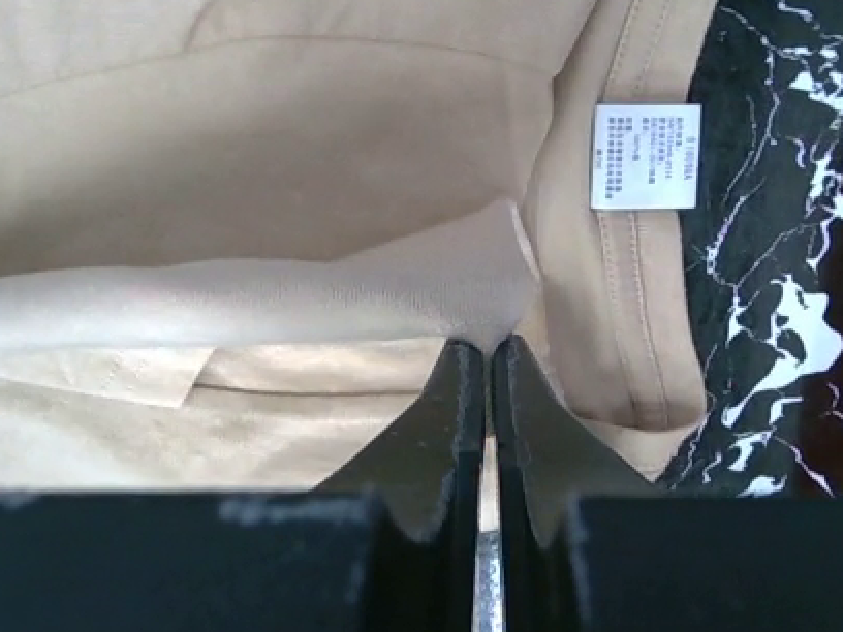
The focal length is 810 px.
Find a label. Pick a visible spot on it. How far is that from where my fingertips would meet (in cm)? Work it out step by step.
Where the fingertips would meet: at (488, 347), depth: about 14.9 cm
Label: at (647, 145), depth: about 23.3 cm
Forward = object depth - fingertip depth = 23.3 - 14.9 = 8.4 cm
Right of the fingertips: about 4.5 cm
Down from the fingertips: about -4.7 cm
Distance = sqrt(forward^2 + right^2 + down^2) = sqrt(8.4^2 + 4.5^2 + (-4.7)^2) = 10.6 cm
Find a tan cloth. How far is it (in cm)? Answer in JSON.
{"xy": [226, 58], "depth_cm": 22.6}
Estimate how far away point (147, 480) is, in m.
0.265
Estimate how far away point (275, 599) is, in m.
0.031
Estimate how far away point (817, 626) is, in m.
0.031
